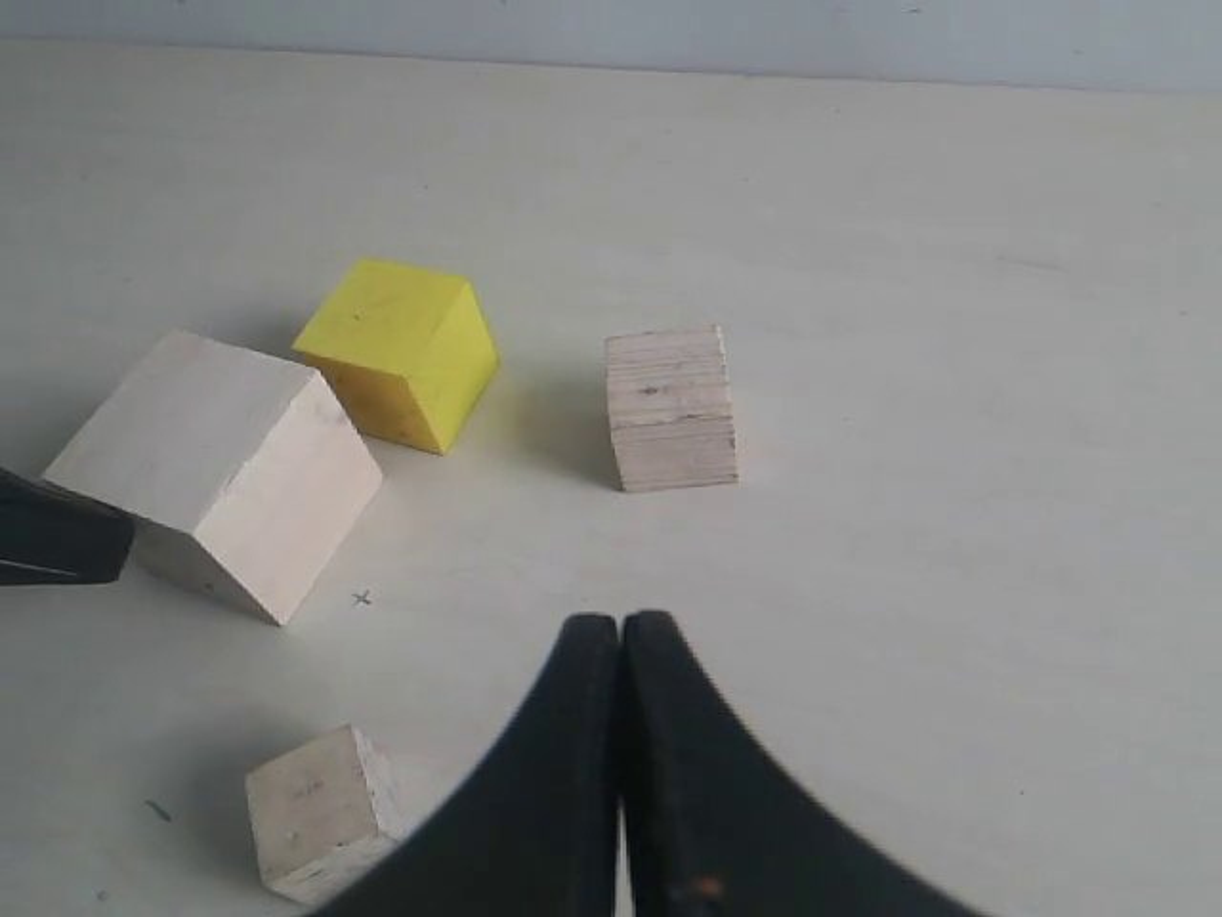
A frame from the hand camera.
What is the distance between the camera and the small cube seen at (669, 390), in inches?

15.1 in.

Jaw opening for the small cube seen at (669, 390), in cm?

4.9 cm.

